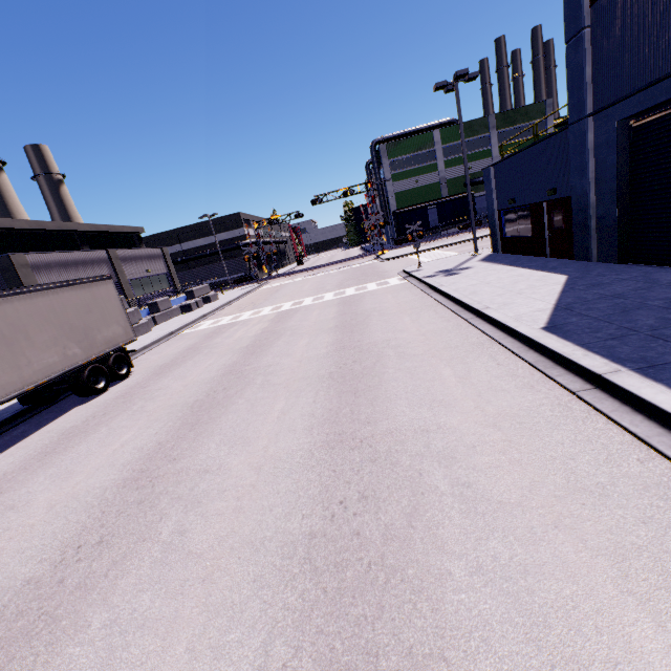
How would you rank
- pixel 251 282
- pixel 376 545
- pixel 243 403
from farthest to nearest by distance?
pixel 251 282
pixel 243 403
pixel 376 545

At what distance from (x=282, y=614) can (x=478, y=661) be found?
5.60ft

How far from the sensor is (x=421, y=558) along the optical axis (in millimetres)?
3361

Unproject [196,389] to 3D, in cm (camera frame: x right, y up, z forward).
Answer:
(-415, -161, 1002)

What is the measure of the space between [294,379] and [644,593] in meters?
7.28

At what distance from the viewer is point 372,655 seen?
8.80 ft

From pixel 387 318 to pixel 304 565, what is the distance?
9.95 m

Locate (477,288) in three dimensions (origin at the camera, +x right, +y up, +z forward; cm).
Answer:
(538, 177, 1270)

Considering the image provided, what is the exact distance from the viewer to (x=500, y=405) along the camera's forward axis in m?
5.57

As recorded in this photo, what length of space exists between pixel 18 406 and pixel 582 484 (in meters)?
16.4

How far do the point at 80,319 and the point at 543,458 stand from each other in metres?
13.8

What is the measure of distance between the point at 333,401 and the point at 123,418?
6.11m

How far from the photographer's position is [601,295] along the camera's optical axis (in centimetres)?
877

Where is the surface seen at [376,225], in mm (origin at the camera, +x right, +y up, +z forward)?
(5211, 13787, 42219)

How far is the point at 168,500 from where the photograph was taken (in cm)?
522

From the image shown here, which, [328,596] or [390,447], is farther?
[390,447]

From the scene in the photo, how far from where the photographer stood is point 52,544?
4.87 metres

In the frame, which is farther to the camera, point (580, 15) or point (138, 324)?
point (138, 324)

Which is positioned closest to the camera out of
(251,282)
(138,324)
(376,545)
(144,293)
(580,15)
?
(376,545)

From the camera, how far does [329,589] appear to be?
3277mm

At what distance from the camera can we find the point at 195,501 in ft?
16.5

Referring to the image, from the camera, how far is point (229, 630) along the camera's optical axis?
3.13 m

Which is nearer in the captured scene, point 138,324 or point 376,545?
point 376,545
